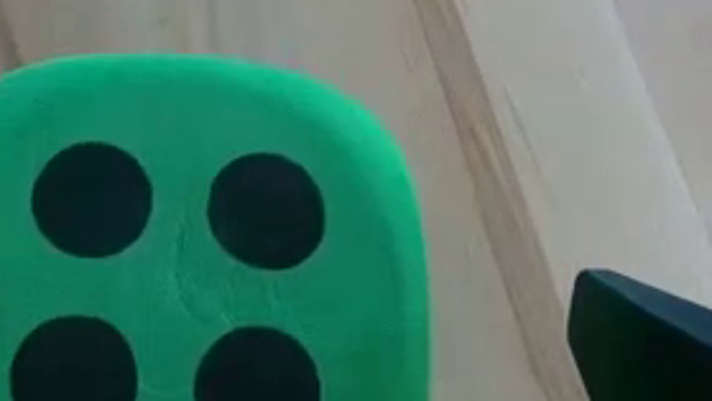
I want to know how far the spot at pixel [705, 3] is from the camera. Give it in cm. 24.8
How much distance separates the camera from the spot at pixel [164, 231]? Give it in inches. 4.6
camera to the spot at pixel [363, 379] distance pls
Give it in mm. 118
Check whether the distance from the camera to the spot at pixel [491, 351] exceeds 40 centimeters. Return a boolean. false
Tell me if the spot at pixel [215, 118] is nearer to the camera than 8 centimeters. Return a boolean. false
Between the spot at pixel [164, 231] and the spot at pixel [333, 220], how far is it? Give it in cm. 2.5
